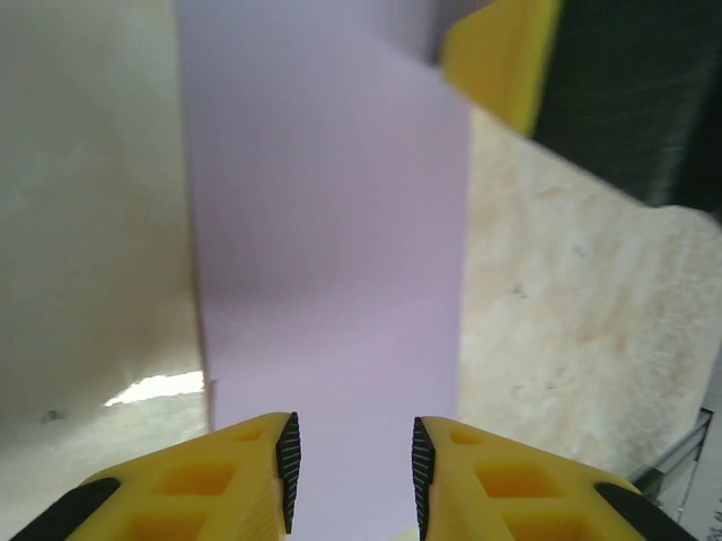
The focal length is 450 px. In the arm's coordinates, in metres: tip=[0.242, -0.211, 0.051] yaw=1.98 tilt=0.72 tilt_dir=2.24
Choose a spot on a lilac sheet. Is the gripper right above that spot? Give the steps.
Lilac sheet: at (329, 154)
Where the gripper would land: (261, 364)
Offset right in the picture ≈ 0.023 m
Offset up in the picture ≈ 0.056 m
Picture right, in the arm's axes = (cos(yaw), sin(yaw)) = (cos(1.98), sin(1.98)) = (-0.398, 0.917)
Picture up, in the arm's axes = (-sin(yaw), cos(yaw)) = (-0.917, -0.398)
Move = offset right × picture right + offset up × picture up = 0.023 × (-0.398, 0.917) + 0.056 × (-0.917, -0.398) = (-0.061, -0.001) m
New position = tip + move = (0.242, -0.211) + (-0.061, -0.001) = (0.181, -0.212) m
Distance to move = √((-0.061)² + (-0.001)²) = 0.061 m
Lined up (within 0.02 m)? 0.061 ≥ 0.02, so no
